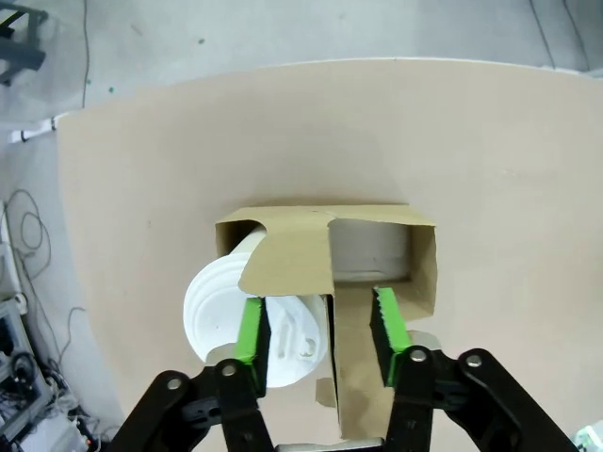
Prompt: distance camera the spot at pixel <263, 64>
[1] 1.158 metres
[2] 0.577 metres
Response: 1

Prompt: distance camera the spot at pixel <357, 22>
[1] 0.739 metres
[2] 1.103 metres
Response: 2

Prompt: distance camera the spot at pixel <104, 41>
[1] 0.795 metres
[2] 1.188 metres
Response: 2

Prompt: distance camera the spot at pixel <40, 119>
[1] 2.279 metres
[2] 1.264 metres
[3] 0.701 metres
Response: 2

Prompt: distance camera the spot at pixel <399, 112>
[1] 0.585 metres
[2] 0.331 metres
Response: 2

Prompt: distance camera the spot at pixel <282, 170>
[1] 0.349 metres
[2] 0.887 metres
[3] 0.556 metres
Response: 1

